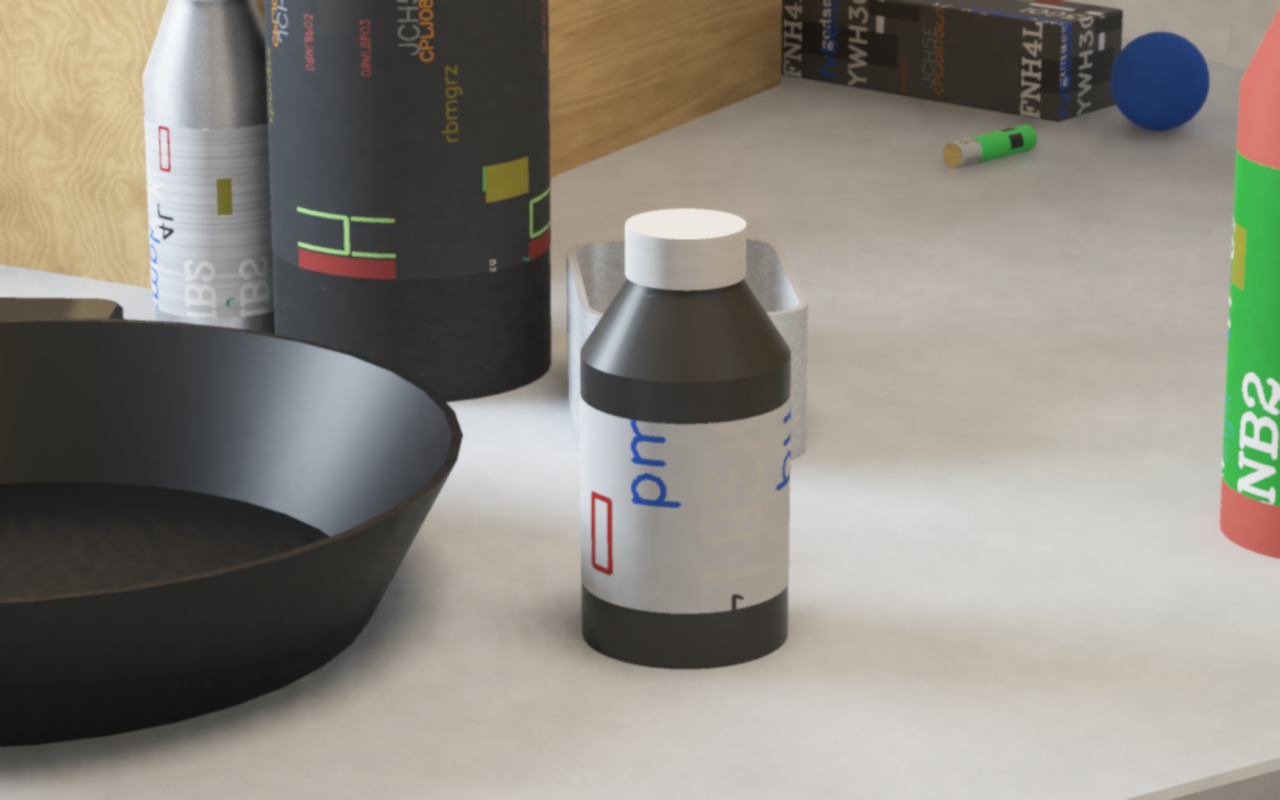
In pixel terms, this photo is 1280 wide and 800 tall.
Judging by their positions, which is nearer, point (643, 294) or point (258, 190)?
point (643, 294)

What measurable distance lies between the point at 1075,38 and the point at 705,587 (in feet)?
2.100

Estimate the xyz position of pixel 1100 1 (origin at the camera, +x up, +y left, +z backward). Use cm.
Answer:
(19.9, -23.0, -184.9)

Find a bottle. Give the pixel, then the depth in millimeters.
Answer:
[685, 454], 911 millimeters

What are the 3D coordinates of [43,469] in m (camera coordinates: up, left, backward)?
(-0.020, 0.170, -1.059)

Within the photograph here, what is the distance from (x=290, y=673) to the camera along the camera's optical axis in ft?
2.999

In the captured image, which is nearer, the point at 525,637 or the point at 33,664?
the point at 33,664

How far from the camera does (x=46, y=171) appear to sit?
128.1cm

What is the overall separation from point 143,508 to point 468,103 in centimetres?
17.0

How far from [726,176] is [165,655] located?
0.588m

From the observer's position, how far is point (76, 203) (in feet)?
4.193

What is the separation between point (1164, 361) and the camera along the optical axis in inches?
46.67

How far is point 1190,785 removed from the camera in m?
0.858

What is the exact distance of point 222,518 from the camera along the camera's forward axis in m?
1.027

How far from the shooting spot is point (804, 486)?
3.496ft

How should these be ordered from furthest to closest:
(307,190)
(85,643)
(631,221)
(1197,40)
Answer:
(1197,40) → (307,190) → (631,221) → (85,643)

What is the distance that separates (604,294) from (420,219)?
0.068m

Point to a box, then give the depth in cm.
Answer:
(960, 51), 153.6 cm

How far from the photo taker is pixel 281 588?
882 mm
